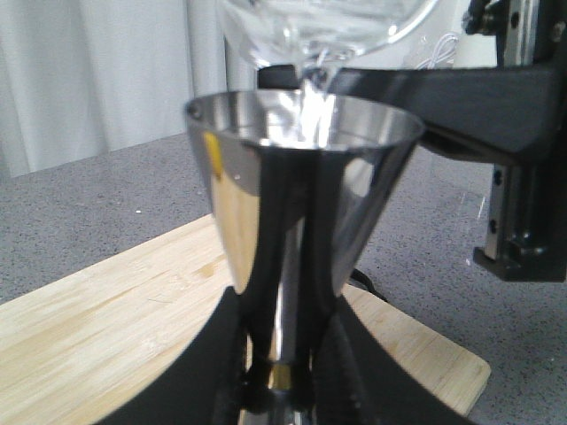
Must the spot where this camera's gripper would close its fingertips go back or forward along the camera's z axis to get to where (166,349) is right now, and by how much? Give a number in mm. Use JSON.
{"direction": "forward", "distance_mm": 174}

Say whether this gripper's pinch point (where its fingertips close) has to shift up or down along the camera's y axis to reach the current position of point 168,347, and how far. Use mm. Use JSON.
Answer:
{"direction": "down", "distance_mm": 69}

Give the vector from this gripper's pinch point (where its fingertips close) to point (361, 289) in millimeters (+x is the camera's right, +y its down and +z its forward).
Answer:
(63, 44, 235)

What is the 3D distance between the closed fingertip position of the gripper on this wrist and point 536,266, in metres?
0.075

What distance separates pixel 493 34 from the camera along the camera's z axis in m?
0.148

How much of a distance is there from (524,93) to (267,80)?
6.3cm

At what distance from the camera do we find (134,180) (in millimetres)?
534

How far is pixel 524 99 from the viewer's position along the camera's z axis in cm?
10.3

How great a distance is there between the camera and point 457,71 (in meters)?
0.107

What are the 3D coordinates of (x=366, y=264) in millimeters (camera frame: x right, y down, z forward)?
(77, 66, 410)

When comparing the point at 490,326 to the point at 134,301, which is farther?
the point at 490,326

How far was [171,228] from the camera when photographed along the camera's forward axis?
44.5cm

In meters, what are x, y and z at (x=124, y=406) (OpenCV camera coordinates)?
(-0.022, 0.029, 0.060)

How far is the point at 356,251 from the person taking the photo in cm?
8.5

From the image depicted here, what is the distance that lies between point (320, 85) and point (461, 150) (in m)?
0.055

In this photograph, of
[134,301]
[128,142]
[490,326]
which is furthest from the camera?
[128,142]

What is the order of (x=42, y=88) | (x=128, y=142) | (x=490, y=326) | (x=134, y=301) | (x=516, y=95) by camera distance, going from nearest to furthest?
(x=516, y=95)
(x=134, y=301)
(x=490, y=326)
(x=42, y=88)
(x=128, y=142)

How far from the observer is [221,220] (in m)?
0.084

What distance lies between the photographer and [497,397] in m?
0.292

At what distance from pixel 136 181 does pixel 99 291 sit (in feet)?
0.727

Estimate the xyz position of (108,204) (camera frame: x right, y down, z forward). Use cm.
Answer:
(-19.3, 1.0, 48.2)

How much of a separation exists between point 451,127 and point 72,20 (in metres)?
0.542

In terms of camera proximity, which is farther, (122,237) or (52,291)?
(122,237)

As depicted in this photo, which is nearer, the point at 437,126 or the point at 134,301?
the point at 437,126

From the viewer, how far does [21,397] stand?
10.01 inches

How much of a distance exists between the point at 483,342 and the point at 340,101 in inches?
11.71

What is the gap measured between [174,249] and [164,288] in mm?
51
